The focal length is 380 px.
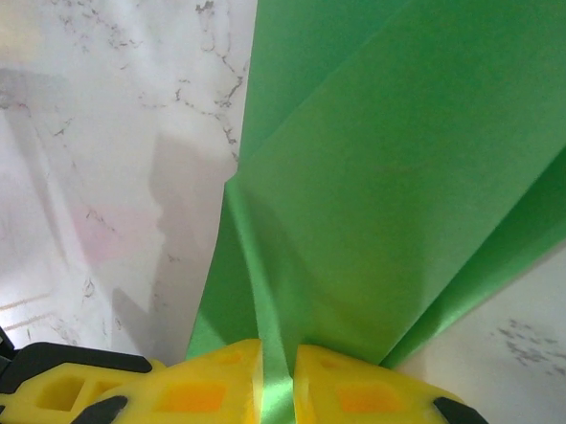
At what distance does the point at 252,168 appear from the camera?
0.282ft

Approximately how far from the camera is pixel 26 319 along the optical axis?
0.799 feet

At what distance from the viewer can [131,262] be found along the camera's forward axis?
0.462ft

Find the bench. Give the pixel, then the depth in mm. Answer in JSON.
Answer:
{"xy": [90, 125], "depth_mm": 145}

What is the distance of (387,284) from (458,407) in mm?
23

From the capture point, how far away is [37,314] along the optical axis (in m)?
0.226

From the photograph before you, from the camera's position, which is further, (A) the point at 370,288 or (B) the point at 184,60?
(B) the point at 184,60

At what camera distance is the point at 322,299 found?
3.15 inches

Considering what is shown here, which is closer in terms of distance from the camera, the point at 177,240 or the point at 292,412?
the point at 292,412

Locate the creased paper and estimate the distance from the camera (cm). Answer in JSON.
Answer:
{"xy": [406, 173], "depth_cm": 6.4}

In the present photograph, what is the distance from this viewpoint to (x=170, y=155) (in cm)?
11.5

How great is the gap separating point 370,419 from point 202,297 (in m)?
0.060

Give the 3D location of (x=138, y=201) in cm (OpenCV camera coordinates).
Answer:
(-5.1, -0.4, 13.1)

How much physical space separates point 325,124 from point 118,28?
3.58 inches

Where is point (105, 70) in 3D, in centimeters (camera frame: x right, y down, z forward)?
(-6.3, -5.0, 13.2)

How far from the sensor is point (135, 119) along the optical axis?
0.409ft

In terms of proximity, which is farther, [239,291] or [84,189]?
[84,189]

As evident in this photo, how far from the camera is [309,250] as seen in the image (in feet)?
0.260
